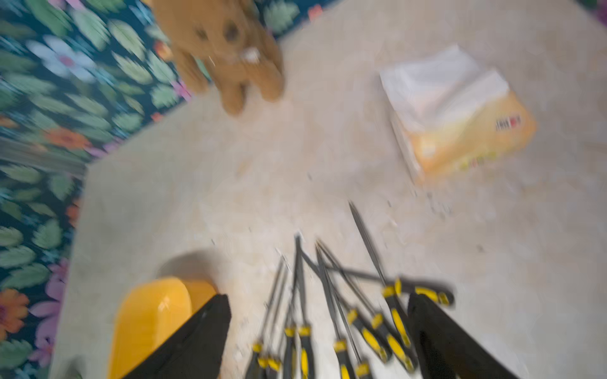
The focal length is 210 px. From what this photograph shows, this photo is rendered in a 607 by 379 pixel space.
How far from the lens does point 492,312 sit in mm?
230

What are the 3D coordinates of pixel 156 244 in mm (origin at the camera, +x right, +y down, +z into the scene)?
(-319, 114, 443)

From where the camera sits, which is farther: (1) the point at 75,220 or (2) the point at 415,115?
(1) the point at 75,220

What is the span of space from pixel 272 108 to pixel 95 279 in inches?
21.43

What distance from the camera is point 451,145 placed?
242 millimetres

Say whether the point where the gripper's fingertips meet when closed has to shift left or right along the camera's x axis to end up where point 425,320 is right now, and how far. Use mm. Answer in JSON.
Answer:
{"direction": "right", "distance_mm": 39}

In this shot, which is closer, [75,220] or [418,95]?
[418,95]

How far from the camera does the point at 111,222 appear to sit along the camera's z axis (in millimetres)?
526

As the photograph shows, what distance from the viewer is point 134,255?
0.461m

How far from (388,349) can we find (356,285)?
2.82 inches

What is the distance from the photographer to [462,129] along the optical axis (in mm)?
236

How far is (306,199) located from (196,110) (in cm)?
38.2

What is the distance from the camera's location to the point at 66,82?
49.5 cm

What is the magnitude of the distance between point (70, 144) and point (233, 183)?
0.599 metres

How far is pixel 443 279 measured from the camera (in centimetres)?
25.3

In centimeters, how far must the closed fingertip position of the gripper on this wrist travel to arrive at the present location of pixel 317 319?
23.0

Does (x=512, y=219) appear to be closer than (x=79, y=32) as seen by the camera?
Yes

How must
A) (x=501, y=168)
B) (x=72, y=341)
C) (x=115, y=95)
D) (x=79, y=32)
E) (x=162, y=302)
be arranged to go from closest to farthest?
(x=501, y=168) → (x=162, y=302) → (x=79, y=32) → (x=72, y=341) → (x=115, y=95)

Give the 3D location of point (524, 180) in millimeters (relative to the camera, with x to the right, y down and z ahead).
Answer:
(252, -6, 249)

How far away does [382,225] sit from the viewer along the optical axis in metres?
0.292

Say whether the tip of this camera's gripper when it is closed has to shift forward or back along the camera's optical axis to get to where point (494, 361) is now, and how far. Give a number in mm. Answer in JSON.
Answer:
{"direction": "back", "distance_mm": 33}

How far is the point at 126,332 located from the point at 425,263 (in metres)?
0.482

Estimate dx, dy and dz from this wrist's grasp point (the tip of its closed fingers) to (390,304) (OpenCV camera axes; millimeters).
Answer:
(95, 85, 169)

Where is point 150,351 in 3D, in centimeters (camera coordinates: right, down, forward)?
(-28.2, 27.3, 37.5)

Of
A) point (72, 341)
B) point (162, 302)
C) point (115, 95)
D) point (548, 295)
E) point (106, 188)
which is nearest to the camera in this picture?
point (548, 295)

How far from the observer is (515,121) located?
0.221m

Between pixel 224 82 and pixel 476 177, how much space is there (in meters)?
0.438
